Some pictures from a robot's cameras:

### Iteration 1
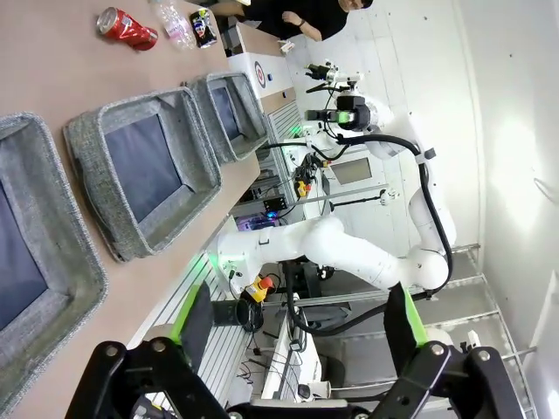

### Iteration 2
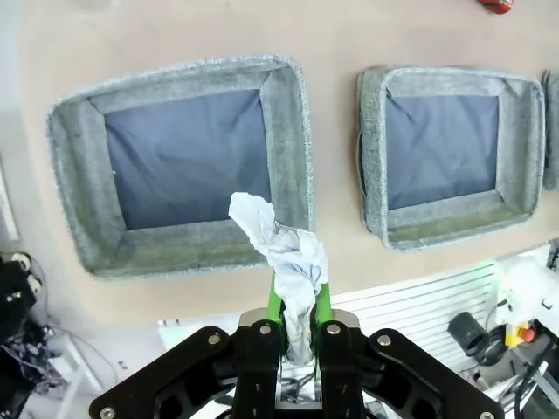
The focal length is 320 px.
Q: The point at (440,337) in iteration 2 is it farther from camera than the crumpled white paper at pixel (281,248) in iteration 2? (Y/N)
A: Y
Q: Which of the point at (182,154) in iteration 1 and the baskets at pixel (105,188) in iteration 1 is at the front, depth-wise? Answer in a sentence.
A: Comparing the point at (182,154) in iteration 1 and the baskets at pixel (105,188) in iteration 1, the smaller distance from the camera belongs to the baskets at pixel (105,188) in iteration 1.

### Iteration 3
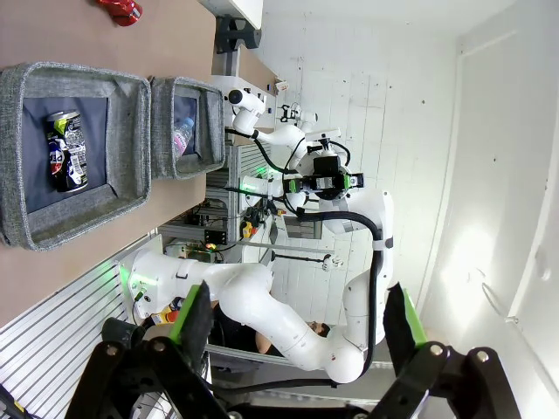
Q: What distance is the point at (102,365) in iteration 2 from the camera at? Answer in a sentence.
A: The camera is separated from the point at (102,365) in iteration 2 by 155.3 cm.
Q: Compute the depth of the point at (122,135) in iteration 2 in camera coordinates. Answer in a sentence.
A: The range from the camera to the point at (122,135) in iteration 2 is 36.0 cm.
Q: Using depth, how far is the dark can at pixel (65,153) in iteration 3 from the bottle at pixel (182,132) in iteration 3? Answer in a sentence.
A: The estimated distance from the bottle at pixel (182,132) in iteration 3 to the dark can at pixel (65,153) in iteration 3 is 35.0 cm.
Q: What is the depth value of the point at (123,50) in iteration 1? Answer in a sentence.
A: Along the camera's viewing axis, the point at (123,50) in iteration 1 is 48.6 cm out.
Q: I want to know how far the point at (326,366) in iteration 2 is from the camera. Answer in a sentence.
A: From where the picture was taken, the point at (326,366) in iteration 2 is about 8.9 cm away.
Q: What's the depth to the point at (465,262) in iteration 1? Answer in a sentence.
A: Relative to the camera, the point at (465,262) in iteration 1 sits at a depth of 331.7 cm.
